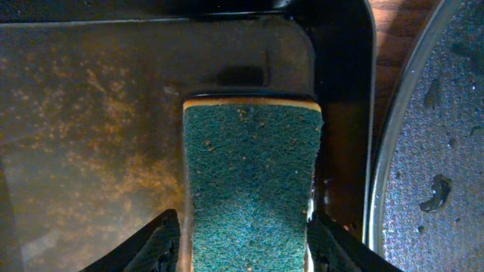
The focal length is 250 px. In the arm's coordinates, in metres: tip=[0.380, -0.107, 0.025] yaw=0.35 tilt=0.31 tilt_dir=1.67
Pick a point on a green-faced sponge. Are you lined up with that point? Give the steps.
Green-faced sponge: at (249, 181)
Where the gripper would land: (241, 223)
Offset right in the image: about 0.002 m
Offset up in the image: about 0.018 m
Image right, in the arm's axes = (cos(yaw), sin(yaw)) = (cos(0.35), sin(0.35)) = (0.939, 0.343)
Image up, in the arm's axes = (-sin(yaw), cos(yaw)) = (-0.343, 0.939)
Move = offset right * image right + offset up * image up = 0.002 * (0.939, 0.343) + 0.018 * (-0.343, 0.939) = (-0.004, 0.018) m
Goal = tip + move = (0.380, -0.107) + (-0.004, 0.018) = (0.376, -0.089) m
Length of the move = sqrt((-0.004)^2 + 0.018^2) = 0.018 m
Lined up (within 0.02 m)? 0.018 < 0.02, so yes
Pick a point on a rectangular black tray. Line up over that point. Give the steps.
Rectangular black tray: at (90, 113)
Where the gripper would land: (241, 223)
Offset right in the image: about -0.068 m
Offset up in the image: about 0.040 m
Image right, in the arm's axes = (cos(yaw), sin(yaw)) = (cos(0.35), sin(0.35)) = (0.939, 0.343)
Image up, in the arm's axes = (-sin(yaw), cos(yaw)) = (-0.343, 0.939)
Move = offset right * image right + offset up * image up = -0.068 * (0.939, 0.343) + 0.040 * (-0.343, 0.939) = (-0.078, 0.014) m
Goal = tip + move = (0.380, -0.107) + (-0.078, 0.014) = (0.302, -0.093) m
Length of the move = sqrt((-0.078)^2 + 0.014^2) = 0.079 m
Lined up already (within 0.02 m)? 0.079 >= 0.02, so no
